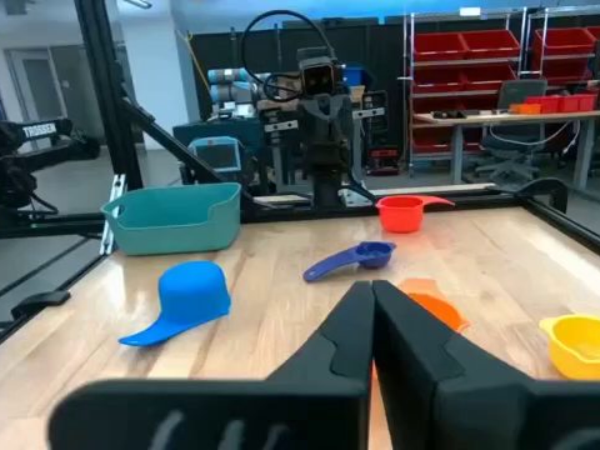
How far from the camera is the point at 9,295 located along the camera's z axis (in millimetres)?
2308

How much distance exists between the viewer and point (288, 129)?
0.62 m

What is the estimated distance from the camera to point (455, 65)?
3526mm

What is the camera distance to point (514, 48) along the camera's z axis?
346.1cm

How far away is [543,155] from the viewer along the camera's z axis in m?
3.58

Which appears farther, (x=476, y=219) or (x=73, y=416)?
(x=476, y=219)

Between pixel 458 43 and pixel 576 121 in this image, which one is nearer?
pixel 576 121

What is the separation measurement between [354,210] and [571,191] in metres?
3.25

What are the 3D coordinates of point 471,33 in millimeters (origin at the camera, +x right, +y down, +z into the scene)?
(1543, -1721, 3517)

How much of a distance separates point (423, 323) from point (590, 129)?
12.339ft

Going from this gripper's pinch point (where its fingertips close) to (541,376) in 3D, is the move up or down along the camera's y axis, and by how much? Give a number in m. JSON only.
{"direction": "down", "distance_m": 0.103}

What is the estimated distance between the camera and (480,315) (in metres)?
0.40

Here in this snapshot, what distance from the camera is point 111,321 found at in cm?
45.7

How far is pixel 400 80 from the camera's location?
3.68 metres

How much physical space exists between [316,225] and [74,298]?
0.37 metres

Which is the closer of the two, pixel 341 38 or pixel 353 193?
pixel 353 193

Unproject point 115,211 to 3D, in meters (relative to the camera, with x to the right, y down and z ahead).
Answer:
(-0.292, -0.021, 0.662)

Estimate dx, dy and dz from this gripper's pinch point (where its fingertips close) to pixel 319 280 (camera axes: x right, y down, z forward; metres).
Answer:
(0.007, 0.050, 0.397)

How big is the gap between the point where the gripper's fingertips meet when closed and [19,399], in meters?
0.37

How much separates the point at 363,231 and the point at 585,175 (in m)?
3.34

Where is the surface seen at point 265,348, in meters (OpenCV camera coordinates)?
(-0.032, 0.117, 0.385)

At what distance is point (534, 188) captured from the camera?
69.3 centimetres

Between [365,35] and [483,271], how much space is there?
368.0 cm

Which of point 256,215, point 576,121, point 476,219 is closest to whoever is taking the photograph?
point 476,219

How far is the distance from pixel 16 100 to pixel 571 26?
541.4 cm

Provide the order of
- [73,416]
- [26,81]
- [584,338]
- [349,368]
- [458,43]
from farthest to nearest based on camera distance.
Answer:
[26,81]
[458,43]
[584,338]
[349,368]
[73,416]

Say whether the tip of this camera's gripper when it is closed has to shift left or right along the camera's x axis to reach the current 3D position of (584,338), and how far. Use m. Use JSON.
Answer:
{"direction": "right", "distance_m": 0.220}
